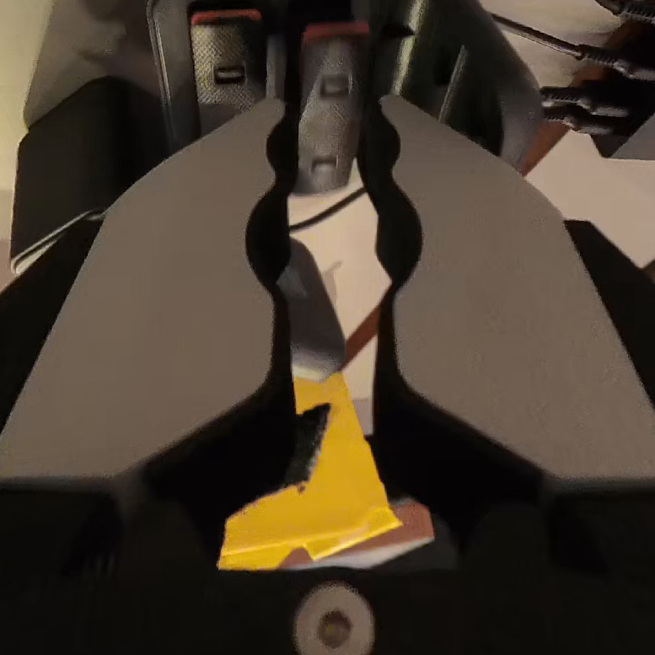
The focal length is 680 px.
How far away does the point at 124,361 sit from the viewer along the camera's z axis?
0.256 ft

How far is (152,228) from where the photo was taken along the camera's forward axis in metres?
0.093

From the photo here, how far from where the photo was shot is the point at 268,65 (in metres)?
0.134

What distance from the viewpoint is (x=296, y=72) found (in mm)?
130

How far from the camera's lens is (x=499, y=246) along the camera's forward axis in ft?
0.296

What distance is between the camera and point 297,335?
0.611 ft

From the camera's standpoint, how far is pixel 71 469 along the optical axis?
0.229 feet

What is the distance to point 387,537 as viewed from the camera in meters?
0.689
